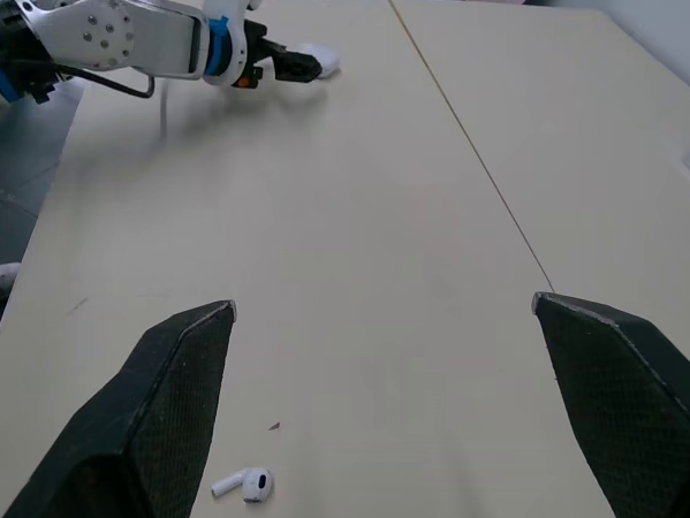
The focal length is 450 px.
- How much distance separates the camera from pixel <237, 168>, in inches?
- 15.6 in
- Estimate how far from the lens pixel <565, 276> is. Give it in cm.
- 36.1 cm
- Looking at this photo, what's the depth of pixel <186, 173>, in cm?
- 38.5 cm
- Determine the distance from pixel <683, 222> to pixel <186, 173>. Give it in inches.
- 18.4 in
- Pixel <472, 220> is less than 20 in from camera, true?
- yes
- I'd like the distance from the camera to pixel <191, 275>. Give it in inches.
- 12.5 in
